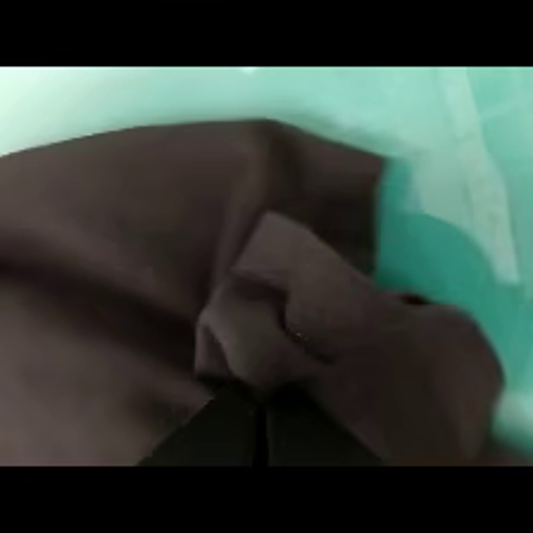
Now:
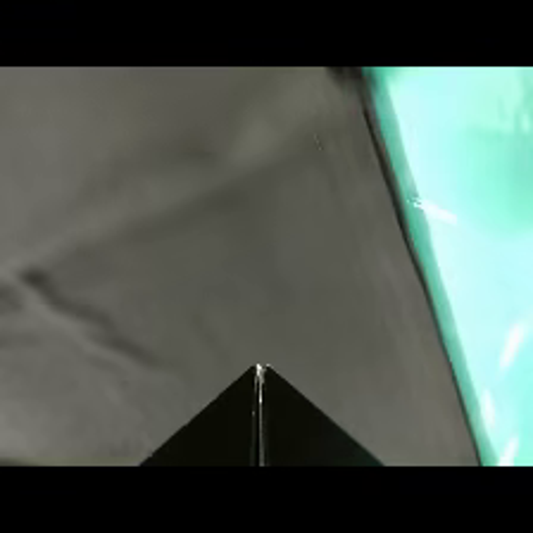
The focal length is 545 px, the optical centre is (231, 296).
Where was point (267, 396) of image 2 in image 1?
on the gripper
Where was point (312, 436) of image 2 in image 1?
on the gripper
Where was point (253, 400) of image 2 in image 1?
on the gripper
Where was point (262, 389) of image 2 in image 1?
on the gripper
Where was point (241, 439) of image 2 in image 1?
on the gripper
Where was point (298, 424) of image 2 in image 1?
on the gripper
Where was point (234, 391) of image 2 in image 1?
on the gripper
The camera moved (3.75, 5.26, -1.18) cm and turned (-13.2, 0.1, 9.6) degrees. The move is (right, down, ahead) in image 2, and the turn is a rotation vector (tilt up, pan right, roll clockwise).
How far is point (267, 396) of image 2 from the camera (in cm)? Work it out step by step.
In image 1: it moves with the camera, so can't triangulate
Depth by eye: about 14.1 cm
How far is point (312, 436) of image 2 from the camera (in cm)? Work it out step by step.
In image 1: it moves with the camera, so can't triangulate
Depth by eye: about 11.5 cm
